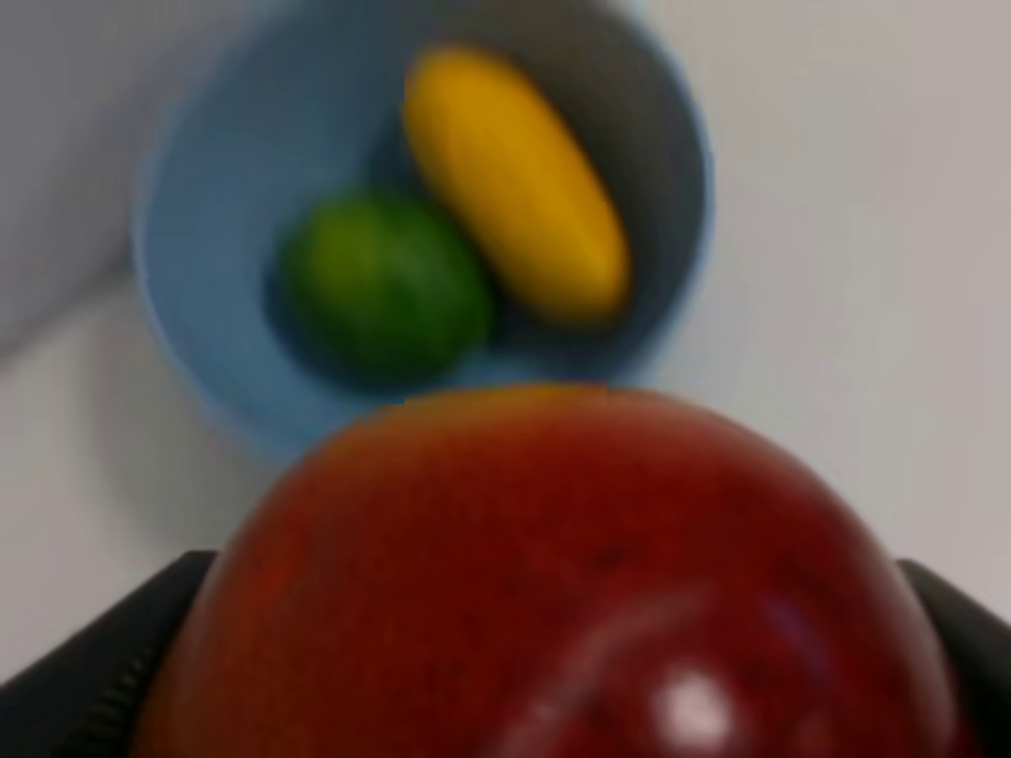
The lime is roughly 7 centimetres across.
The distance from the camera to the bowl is 35 centimetres.
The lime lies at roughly 34 centimetres from the camera.
